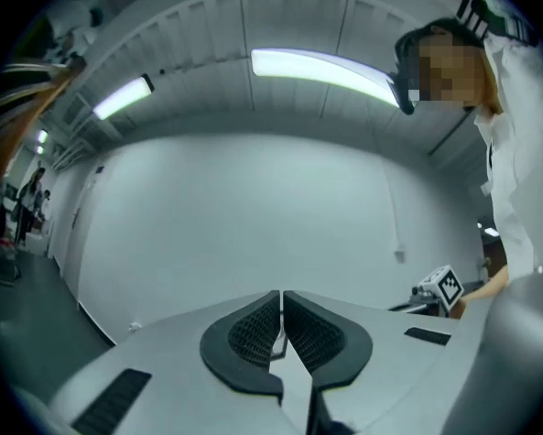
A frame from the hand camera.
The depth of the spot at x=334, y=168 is 99.2 centimeters.
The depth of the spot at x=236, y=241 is 82.9 centimeters.
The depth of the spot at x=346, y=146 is 107.7 centimeters.
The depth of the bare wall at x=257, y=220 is 86.9 centimeters.
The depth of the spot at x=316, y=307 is 7.5 centimeters.
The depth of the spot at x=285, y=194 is 92.3 centimeters.
